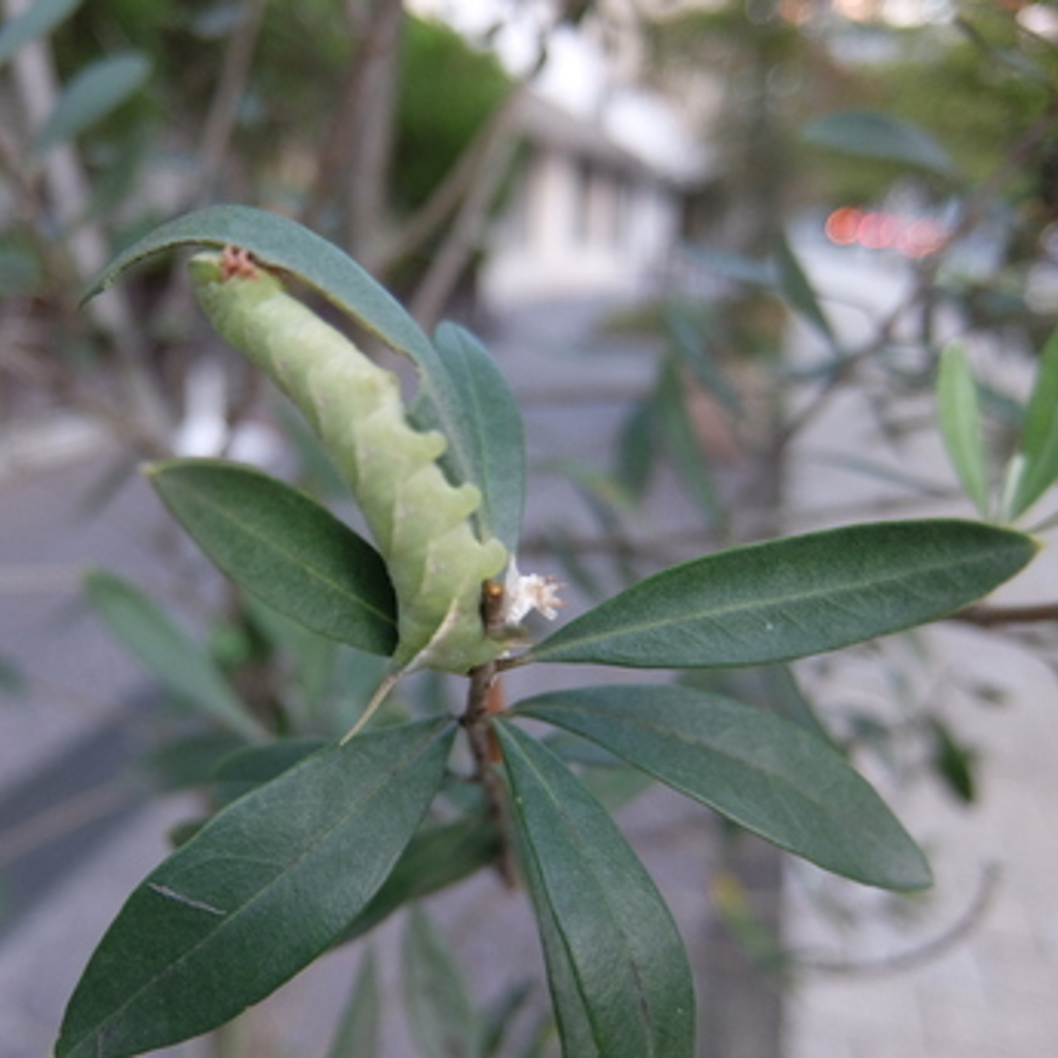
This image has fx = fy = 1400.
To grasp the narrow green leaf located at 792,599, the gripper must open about 13 mm.
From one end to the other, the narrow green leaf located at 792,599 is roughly 57 mm.
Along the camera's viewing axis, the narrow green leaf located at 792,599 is 155 mm out.
